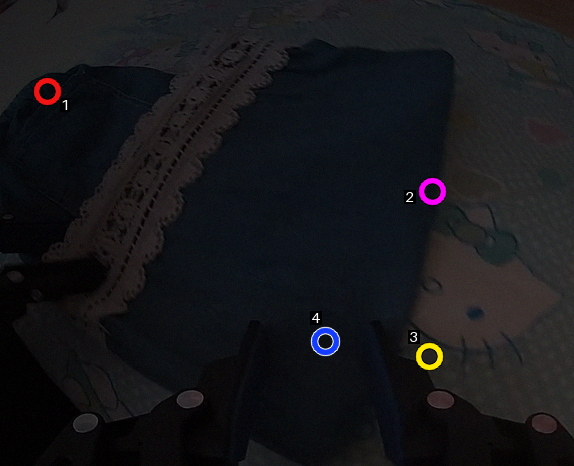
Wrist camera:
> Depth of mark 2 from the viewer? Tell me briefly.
Approximately 5.8 inches.
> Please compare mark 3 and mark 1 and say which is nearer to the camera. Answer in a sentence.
Mark 3 is nearer the lens.
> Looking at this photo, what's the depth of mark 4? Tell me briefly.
Roughly 4.8 inches from the viewpoint.
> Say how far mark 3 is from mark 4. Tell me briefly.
About 1.5 inches.
